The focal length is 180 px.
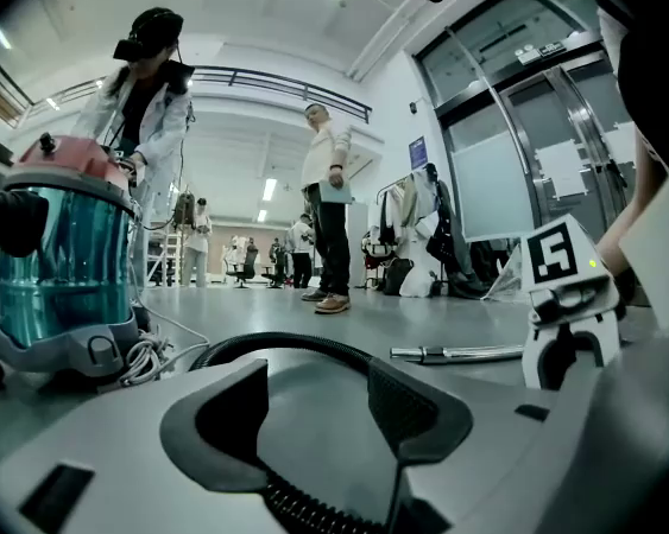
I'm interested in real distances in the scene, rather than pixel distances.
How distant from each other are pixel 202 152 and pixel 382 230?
345.3cm

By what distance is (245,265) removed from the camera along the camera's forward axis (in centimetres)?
372.0

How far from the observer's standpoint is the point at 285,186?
403.2cm

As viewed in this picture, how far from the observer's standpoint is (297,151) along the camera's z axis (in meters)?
2.968

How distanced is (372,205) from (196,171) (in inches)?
150.57

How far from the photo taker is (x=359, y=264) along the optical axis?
3117 mm

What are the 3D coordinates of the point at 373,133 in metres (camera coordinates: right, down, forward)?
(0.716, -2.352, 2.742)

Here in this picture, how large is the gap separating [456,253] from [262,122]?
9.838 ft

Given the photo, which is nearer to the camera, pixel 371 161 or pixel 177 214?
pixel 177 214

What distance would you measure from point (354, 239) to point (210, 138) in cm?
300.4

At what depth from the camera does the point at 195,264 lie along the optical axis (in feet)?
8.004

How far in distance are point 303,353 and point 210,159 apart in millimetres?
4073

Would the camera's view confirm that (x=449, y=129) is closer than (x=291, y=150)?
Yes

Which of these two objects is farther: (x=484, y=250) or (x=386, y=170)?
(x=386, y=170)

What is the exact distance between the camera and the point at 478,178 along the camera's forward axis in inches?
72.43

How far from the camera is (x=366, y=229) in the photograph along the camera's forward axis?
127.35 inches

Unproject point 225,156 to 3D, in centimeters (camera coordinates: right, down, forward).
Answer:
(-204.3, -214.6, 276.9)

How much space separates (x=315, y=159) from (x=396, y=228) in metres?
1.458

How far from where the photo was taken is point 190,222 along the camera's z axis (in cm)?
201.3

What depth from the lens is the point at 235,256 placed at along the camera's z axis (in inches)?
161.17

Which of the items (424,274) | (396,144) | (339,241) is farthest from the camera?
(396,144)

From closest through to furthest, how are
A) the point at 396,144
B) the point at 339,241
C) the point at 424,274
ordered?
the point at 339,241, the point at 424,274, the point at 396,144

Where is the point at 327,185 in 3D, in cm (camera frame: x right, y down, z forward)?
(-3.9, -48.5, 101.8)
